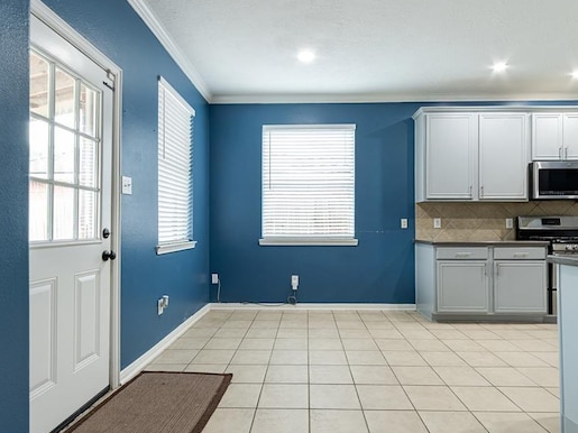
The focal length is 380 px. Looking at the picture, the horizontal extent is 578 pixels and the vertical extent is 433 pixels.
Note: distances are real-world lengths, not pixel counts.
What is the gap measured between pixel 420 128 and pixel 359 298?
7.24 feet

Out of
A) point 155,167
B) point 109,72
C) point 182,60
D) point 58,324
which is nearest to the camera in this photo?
point 58,324

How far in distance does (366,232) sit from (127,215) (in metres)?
3.00

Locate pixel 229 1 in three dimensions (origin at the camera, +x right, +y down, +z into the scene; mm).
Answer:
(-431, -1561, 2819)

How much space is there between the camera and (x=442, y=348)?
10.8ft

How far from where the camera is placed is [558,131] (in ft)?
14.3

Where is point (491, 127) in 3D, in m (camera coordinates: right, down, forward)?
(2.32, -1.02, 4.39)

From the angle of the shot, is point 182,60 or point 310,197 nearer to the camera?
point 182,60

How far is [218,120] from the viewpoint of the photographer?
193 inches

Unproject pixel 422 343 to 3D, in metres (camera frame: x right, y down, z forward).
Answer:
(1.20, 1.14, 3.41)

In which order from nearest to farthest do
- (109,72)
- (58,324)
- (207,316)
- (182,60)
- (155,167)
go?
1. (58,324)
2. (109,72)
3. (155,167)
4. (182,60)
5. (207,316)

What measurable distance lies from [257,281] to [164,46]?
2805 mm

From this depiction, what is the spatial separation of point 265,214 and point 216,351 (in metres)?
2.06

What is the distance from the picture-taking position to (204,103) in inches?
185

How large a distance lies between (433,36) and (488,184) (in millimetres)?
1912

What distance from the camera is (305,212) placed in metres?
4.85

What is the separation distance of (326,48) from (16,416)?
11.3 feet

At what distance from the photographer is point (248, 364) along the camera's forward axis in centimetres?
289

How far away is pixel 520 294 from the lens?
4098 mm

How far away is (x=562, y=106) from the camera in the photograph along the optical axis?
4.58 m

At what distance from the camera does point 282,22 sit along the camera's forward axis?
3108 mm

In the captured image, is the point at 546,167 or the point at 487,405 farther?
the point at 546,167
